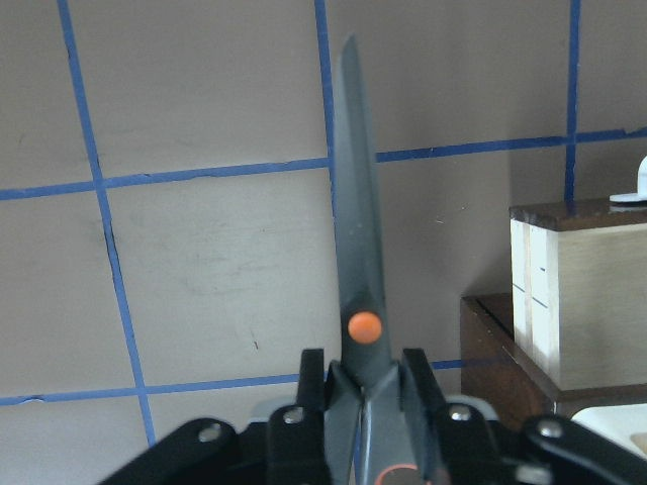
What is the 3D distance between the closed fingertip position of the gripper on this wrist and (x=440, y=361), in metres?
0.391

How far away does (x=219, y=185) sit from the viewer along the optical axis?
48.3 centimetres

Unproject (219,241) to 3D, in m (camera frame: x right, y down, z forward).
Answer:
(-0.115, 0.001, 0.496)

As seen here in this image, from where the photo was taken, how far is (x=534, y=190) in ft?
1.588

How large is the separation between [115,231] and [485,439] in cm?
47.2

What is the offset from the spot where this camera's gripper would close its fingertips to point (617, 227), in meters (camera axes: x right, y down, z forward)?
(0.203, -0.069, 0.187)

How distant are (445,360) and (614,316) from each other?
0.202m

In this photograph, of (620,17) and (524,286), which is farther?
(620,17)

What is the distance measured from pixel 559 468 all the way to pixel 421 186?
0.401 metres

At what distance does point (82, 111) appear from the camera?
0.467m

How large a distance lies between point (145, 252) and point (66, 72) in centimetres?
19.3

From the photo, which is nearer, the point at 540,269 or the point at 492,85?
the point at 540,269

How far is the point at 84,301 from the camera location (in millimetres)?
510

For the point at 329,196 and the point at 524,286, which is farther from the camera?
the point at 329,196

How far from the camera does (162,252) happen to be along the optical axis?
498mm

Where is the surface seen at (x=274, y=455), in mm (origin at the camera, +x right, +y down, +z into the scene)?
(-11, 43, 93)

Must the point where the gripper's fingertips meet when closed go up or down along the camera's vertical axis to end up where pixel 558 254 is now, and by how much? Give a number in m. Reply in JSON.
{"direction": "up", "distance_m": 0.049}

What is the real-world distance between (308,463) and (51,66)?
50.3 centimetres

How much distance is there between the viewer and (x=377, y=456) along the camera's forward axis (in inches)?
6.20

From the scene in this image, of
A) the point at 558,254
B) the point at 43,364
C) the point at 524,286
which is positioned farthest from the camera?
the point at 43,364

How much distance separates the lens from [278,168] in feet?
1.572

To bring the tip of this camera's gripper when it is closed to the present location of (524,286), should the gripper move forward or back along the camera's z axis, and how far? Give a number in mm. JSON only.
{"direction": "forward", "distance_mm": 224}

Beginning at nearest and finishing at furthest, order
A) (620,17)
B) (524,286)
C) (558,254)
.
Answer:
(558,254) → (524,286) → (620,17)

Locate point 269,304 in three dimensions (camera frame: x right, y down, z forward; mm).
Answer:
(-64, 69, 511)

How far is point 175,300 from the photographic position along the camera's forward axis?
510mm

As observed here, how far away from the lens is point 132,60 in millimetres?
456

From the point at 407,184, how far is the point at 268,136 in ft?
0.494
